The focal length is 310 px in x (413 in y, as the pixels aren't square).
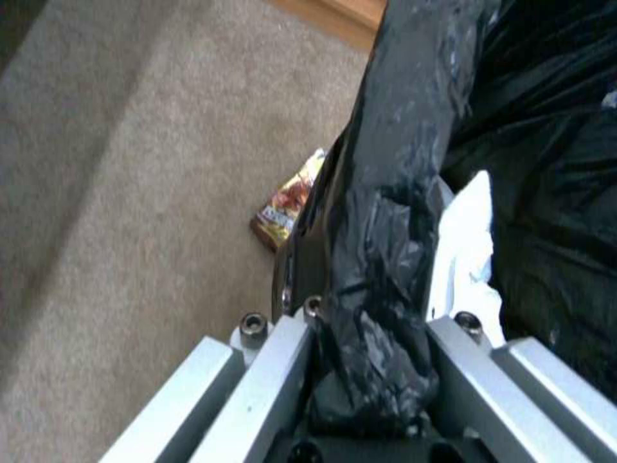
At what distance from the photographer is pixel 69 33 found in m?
0.517

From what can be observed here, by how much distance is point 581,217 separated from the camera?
0.182m

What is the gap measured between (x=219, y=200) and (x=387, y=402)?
0.475 meters

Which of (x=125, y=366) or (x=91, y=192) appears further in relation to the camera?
(x=91, y=192)

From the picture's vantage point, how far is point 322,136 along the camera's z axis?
610mm

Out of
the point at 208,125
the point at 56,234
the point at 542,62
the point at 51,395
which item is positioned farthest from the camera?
the point at 208,125

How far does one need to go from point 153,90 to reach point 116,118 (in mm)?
71

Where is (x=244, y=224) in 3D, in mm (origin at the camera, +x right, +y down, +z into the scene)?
(-103, -8, 514)

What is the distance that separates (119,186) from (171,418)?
1.605 ft

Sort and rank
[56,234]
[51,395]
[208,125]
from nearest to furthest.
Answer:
1. [51,395]
2. [56,234]
3. [208,125]

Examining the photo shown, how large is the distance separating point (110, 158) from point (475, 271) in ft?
1.664

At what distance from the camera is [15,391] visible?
371mm

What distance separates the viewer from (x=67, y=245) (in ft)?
1.413

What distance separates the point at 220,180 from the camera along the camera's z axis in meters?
0.523

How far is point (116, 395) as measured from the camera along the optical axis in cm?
39.7

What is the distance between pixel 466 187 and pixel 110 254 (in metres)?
0.455

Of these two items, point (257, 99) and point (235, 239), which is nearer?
point (235, 239)

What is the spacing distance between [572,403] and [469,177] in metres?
0.170

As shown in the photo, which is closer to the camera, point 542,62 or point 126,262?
point 542,62

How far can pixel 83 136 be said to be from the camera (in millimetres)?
478

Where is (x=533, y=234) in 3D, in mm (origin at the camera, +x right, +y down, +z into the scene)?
(147, 2, 202)

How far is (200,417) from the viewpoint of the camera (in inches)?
2.74

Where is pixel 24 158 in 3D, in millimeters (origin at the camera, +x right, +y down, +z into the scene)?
(-406, -78, 446)
